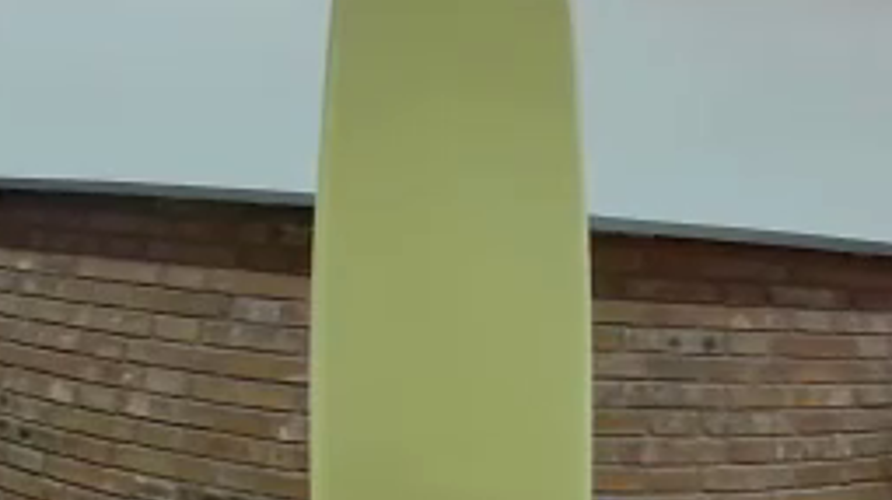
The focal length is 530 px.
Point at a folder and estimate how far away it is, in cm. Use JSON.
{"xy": [452, 243], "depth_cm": 9.5}
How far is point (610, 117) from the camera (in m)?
1.062
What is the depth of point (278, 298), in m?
1.084
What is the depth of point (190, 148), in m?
1.016
